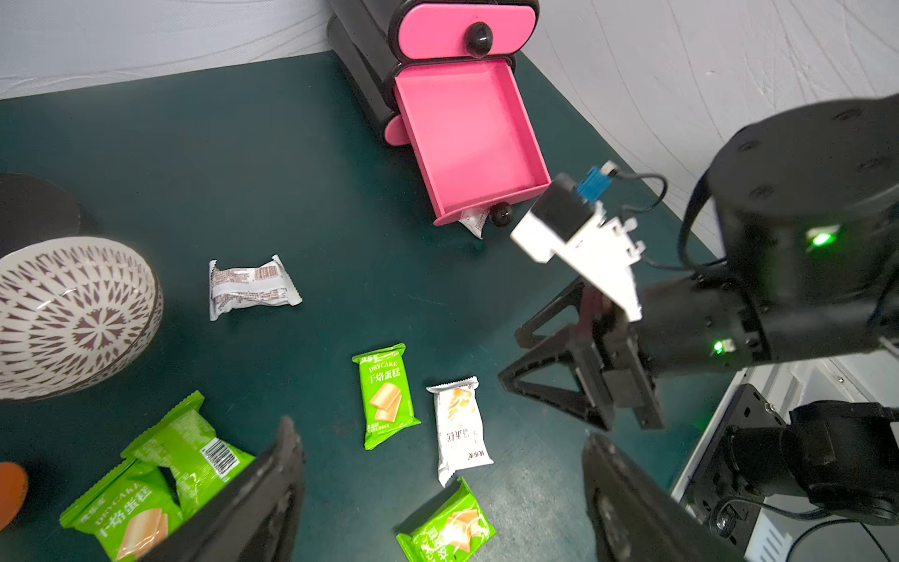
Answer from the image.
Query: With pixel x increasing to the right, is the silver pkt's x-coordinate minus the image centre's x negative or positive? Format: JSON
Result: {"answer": "negative"}
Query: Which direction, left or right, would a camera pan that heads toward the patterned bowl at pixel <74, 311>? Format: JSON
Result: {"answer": "left"}
